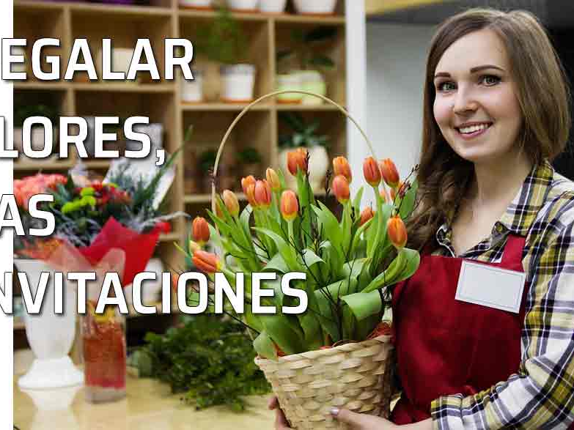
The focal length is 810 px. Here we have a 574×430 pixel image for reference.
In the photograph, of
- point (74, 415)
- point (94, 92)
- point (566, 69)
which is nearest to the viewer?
point (74, 415)

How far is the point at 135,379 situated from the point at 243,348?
0.32 meters

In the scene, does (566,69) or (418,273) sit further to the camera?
(566,69)

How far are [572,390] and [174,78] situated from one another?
2670mm

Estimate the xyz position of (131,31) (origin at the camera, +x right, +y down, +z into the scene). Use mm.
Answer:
(-693, -817, 3631)

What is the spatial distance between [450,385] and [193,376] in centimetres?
72

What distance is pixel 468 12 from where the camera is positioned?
1.16 m

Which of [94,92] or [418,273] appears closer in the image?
[418,273]

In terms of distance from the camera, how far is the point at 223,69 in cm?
355

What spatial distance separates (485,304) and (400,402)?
0.73 feet

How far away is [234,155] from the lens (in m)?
3.78

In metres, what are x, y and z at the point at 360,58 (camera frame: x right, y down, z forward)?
(0.33, -0.71, 3.69)

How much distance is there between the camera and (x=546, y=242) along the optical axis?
1.05 metres

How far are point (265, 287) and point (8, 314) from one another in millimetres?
432

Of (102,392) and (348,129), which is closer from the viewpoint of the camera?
(102,392)

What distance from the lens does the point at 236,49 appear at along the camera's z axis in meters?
3.63

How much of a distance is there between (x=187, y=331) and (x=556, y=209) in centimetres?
97

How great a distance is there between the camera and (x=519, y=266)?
1063 mm

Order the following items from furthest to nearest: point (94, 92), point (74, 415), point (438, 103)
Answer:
point (94, 92), point (74, 415), point (438, 103)

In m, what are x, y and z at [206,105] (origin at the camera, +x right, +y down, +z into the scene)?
(-0.35, -0.47, 3.51)

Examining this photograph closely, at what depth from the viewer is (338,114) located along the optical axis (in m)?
3.86

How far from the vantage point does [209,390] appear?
63.4 inches

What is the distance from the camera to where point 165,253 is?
3.61 meters
